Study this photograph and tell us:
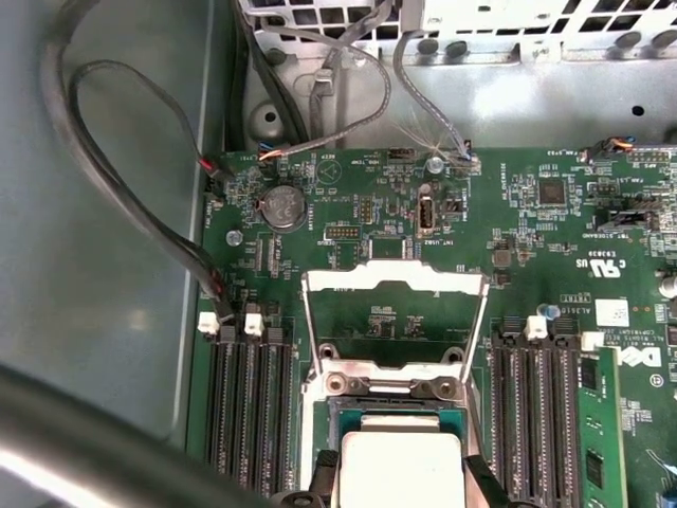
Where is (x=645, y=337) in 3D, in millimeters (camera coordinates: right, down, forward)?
(129, 33, 174)

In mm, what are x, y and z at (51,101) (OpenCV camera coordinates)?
(-74, -41, 107)

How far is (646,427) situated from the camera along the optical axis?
0.556ft

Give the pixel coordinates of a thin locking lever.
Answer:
(308, 333)

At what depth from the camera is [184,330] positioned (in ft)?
0.615

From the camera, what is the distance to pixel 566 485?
165 mm

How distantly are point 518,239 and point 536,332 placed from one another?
0.147 ft

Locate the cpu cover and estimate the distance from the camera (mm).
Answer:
(397,277), 135 mm

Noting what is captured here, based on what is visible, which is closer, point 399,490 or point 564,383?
point 399,490

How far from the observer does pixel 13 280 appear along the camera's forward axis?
0.101 metres

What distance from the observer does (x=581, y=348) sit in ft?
0.536

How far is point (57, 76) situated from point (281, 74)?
0.470 feet

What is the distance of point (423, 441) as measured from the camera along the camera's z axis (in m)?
0.146

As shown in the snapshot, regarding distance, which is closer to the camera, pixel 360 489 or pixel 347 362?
pixel 360 489

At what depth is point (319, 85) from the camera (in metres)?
0.222

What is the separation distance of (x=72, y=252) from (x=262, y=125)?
129 millimetres

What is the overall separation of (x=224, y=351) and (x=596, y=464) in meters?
0.154

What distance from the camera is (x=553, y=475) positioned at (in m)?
0.166
